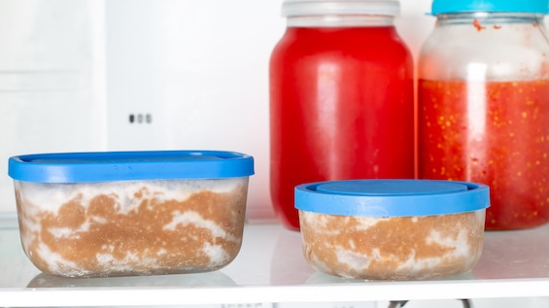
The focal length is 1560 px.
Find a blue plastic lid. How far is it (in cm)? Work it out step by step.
Pixel: (129, 166)
Endpoints: (9, 168), (252, 164)
Span in pixels = sqrt((252 - 9)^2 + (168 - 164)^2) = 243 px
True span ≈ 16.6 cm
Distance = focal length * true span / span in pixels = 1560 * 16.6 / 243 = 106.6 cm
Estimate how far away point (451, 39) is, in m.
1.236
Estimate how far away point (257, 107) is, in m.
1.324
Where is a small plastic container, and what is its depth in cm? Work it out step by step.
Pixel: (131, 211)
Endpoints: (18, 213), (244, 209)
Span in pixels = sqrt((244 - 18)^2 + (213 - 209)^2) = 226 px
True span ≈ 15.4 cm
Distance = focal length * true span / span in pixels = 1560 * 15.4 / 226 = 106.3 cm
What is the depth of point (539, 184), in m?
1.230
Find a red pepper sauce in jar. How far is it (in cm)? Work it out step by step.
Pixel: (338, 109)
Endpoints: (290, 227), (373, 27)
Span in pixels = sqrt((373 - 290)^2 + (227 - 27)^2) = 217 px
True span ≈ 17.2 cm
Distance = focal length * true span / span in pixels = 1560 * 17.2 / 217 = 123.6 cm
